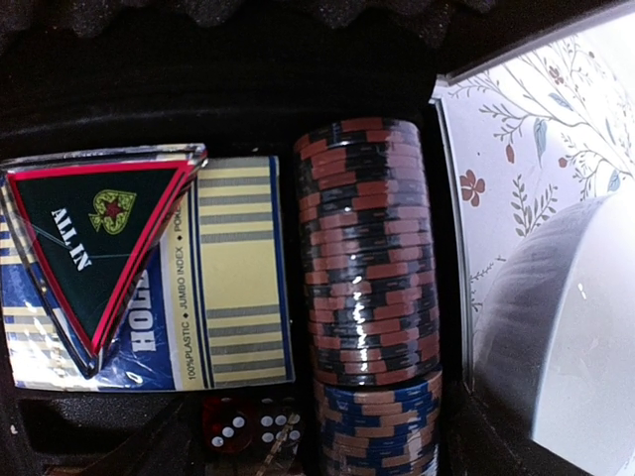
In the real scene, the point at (192,185) and the striped card deck near (223,288) are separated by 29 mm, point to point.
The depth of the point at (192,185) is 87 mm.
By my estimate, the striped card deck near (223,288) is 87 mm from the camera.
The photo places the point at (169,375) at a depth of 81 mm.
The distance from the camera to the point at (530,295) is 82 mm.
Along the camera's viewing axis, the point at (127,344) is 79 mm out.
